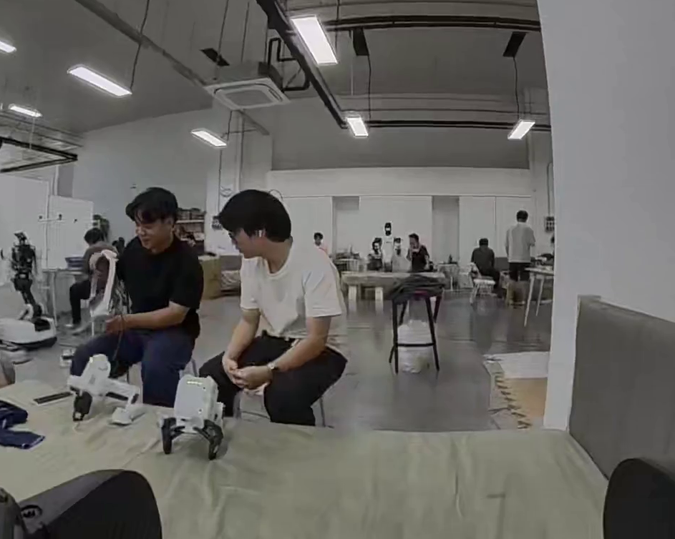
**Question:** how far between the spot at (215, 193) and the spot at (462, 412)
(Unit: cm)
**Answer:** 819.1 cm

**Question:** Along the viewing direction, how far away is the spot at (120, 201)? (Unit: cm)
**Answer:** 928.5 cm

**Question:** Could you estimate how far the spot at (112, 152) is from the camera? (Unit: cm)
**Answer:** 929.6 cm

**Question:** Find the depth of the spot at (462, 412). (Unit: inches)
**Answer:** 91.1 in

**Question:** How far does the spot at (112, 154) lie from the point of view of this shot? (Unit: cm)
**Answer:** 929.4 cm

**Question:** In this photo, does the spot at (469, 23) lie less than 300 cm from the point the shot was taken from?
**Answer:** no

